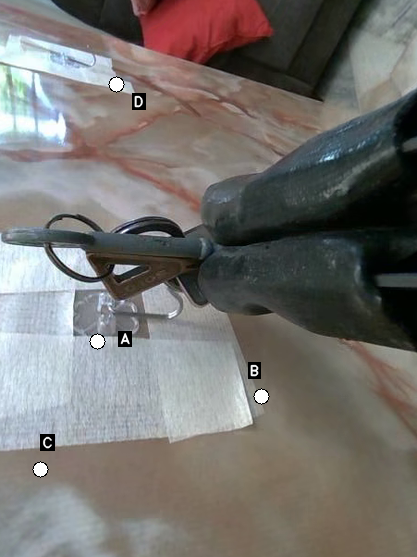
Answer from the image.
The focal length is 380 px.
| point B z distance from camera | 12.8 centimetres |
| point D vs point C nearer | point C |
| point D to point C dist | 32.3 centimetres |
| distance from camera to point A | 12.2 centimetres |
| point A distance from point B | 5.9 centimetres |
